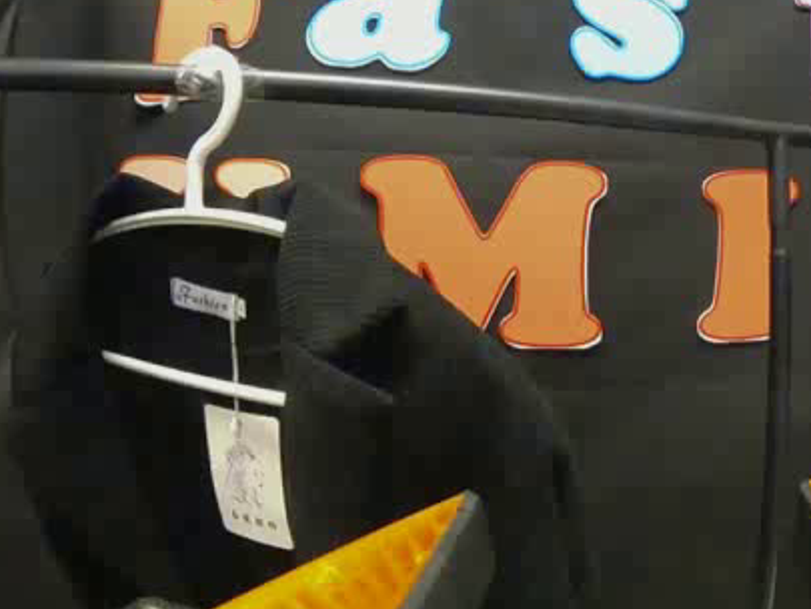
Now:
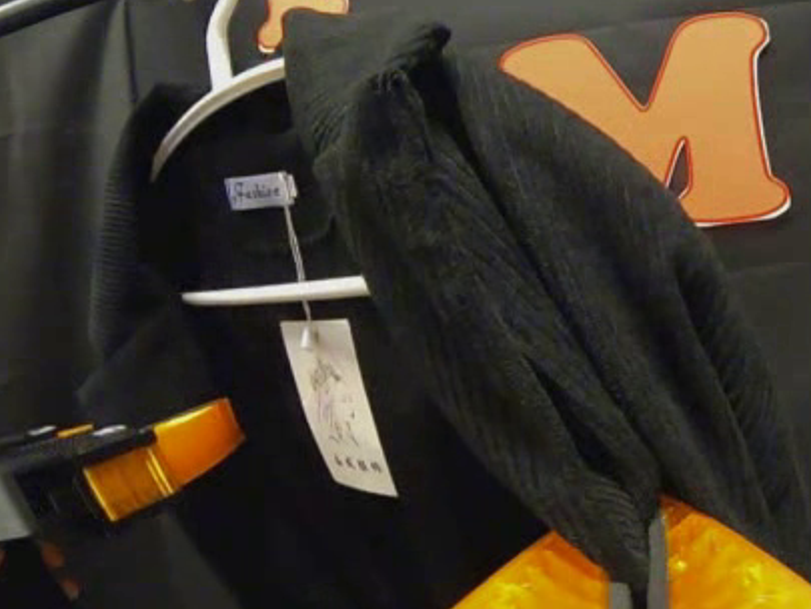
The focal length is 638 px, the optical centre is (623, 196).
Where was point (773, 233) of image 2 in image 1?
[583, 362]
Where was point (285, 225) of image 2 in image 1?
[227, 333]
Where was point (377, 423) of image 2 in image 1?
[285, 497]
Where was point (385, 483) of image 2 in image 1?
[281, 539]
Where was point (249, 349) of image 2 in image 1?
[170, 428]
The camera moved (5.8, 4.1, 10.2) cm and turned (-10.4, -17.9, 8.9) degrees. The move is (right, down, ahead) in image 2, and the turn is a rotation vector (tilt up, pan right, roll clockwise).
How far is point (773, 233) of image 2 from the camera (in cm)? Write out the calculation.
Same point in image 1: (583, 362)
Lens distortion: too large to triangulate
Depth ≈ 91.3 cm
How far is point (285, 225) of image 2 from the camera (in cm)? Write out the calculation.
Same point in image 1: (227, 333)
Lens distortion: too large to triangulate
Depth ≈ 28.6 cm
